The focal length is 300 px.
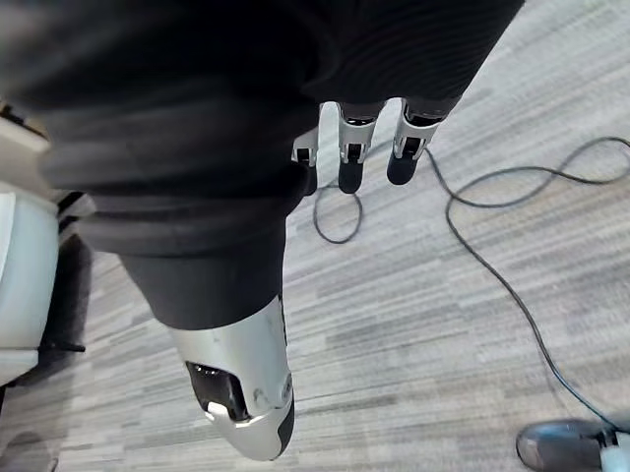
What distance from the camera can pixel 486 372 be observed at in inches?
20.45

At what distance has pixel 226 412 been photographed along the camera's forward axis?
2.98 inches

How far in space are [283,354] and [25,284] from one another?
4.815 ft

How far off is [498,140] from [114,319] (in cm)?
139.0

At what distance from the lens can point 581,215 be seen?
518 millimetres

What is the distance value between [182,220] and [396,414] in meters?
0.64

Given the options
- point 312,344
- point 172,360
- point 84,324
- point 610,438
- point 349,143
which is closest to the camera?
point 349,143

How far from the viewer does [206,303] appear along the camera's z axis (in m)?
0.06

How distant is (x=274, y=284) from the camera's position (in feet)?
0.23

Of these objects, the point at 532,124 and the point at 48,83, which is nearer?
the point at 48,83

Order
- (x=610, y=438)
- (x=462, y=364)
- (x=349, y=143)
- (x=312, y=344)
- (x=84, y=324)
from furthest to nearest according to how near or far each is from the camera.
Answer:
(x=84, y=324) > (x=312, y=344) > (x=462, y=364) > (x=610, y=438) > (x=349, y=143)

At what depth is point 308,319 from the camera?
2.377ft

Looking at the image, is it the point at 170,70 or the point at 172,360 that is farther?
the point at 172,360

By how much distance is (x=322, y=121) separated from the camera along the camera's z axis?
0.93 metres

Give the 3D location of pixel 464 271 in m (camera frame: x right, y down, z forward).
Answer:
(0.305, 0.051, 0.584)

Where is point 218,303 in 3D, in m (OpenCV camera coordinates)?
(-0.019, 0.012, 0.062)

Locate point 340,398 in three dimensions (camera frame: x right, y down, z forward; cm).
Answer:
(6.6, 32.2, 62.5)

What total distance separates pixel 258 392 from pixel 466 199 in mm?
658

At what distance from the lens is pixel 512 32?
67.4 centimetres

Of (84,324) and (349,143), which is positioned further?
(84,324)

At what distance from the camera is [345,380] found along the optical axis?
63.1 cm

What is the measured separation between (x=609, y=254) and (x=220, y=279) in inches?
26.22

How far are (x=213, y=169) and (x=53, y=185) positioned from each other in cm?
2.9
